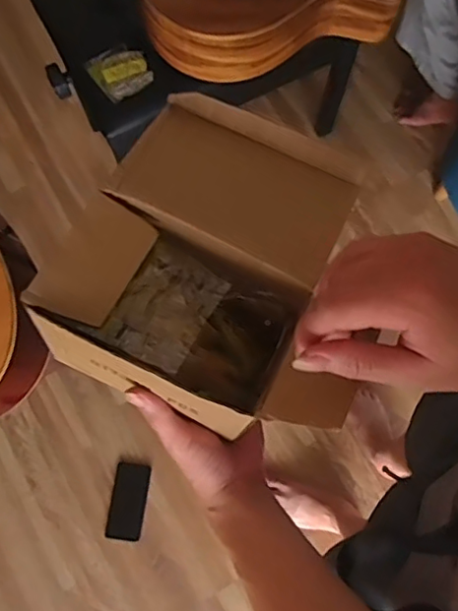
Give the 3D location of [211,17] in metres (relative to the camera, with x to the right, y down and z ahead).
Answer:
(-0.030, -0.485, 0.992)

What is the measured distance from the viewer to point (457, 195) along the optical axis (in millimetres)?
1399

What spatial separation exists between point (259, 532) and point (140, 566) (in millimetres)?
1048

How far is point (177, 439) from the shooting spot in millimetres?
440

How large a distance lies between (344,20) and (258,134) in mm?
759

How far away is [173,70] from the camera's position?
3.590 feet

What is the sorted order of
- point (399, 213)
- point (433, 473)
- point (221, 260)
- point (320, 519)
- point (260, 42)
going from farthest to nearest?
point (399, 213)
point (320, 519)
point (260, 42)
point (433, 473)
point (221, 260)

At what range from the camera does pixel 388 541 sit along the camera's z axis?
1.643ft

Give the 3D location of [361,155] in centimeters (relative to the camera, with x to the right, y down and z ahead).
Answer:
(37.0, -41.6, 163.3)

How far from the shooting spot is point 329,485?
4.452ft

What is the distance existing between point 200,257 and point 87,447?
44.53 inches

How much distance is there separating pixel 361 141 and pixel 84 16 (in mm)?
827

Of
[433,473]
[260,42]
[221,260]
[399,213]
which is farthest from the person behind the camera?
[399,213]

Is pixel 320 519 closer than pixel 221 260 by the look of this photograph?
No

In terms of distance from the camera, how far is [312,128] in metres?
1.63

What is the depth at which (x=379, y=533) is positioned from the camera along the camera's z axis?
19.83 inches

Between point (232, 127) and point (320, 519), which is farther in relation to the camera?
point (320, 519)

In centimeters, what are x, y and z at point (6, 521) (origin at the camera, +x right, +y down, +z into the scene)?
(-53.0, 51.6, 141.6)

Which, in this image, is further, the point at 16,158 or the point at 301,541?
the point at 16,158

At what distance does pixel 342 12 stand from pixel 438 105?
1.906 feet

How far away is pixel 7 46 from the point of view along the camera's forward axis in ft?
5.97

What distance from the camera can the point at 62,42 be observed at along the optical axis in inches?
46.22

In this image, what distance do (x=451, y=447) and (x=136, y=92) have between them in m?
0.81
